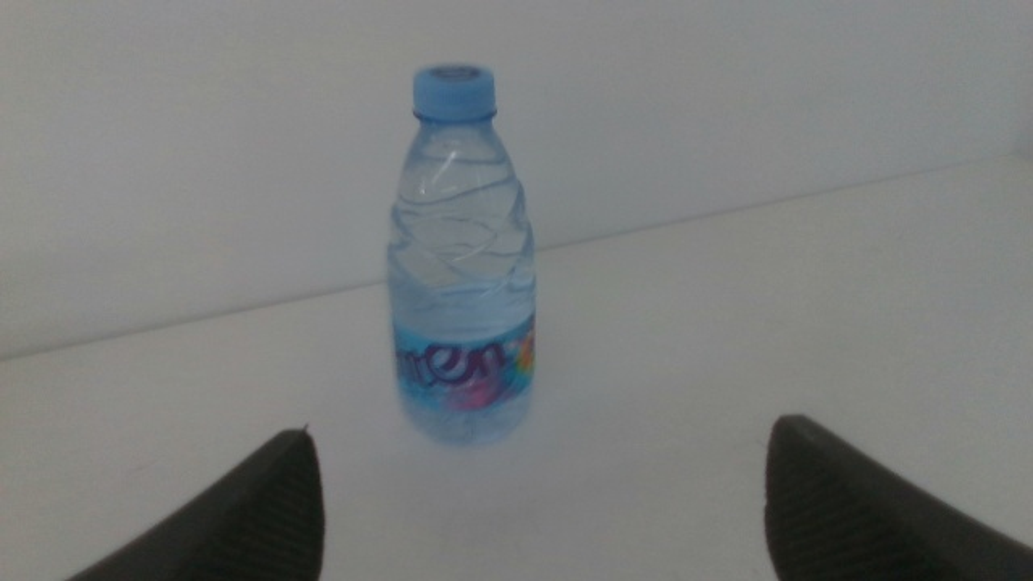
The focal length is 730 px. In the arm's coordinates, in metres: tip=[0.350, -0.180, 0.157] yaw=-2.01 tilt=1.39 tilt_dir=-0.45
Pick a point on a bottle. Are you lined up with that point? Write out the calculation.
Bottle: pixel (460, 249)
Where the gripper would land if lowered straight down: below the picture
Error right in the picture ≈ -0.023 m
Error up in the picture ≈ 0.171 m
Picture right, in the arm's axes = (cos(yaw), sin(yaw)) = (cos(-2.01), sin(-2.01)) = (-0.425, -0.905)
Picture up, in the arm's axes = (-sin(yaw), cos(yaw)) = (0.905, -0.425)
Move = error right × picture right + error up × picture up = -0.023 × (-0.425, -0.905) + 0.171 × (0.905, -0.425) = (0.165, -0.052) m
Goal = tip + move = (0.350, -0.180) + (0.165, -0.052) = (0.515, -0.232) m
Distance to move = √(0.165² + (-0.052)²) = 0.173 m
Lined up (within 0.02 m)? 0.173 ≥ 0.02, so no
